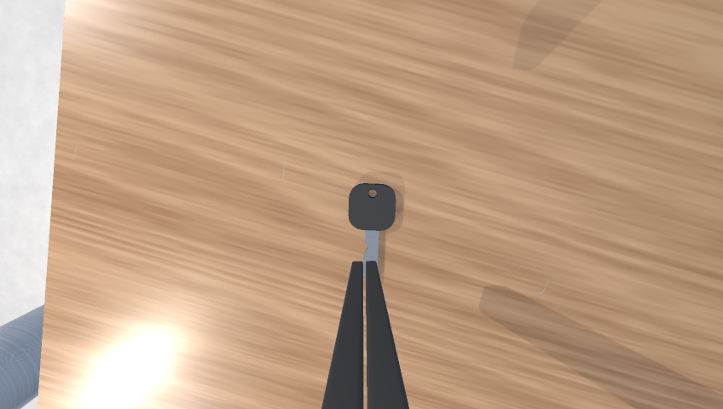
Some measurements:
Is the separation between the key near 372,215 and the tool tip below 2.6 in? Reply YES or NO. YES
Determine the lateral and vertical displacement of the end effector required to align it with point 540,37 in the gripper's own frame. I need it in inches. Along its own axes, the gripper should go toward point 540,37 by 2.9 in to the right and 3.3 in up.
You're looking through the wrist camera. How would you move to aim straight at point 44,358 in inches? The in-plane displacement between the gripper axis and point 44,358 amounts to 7.3 in to the left and 3.3 in down.
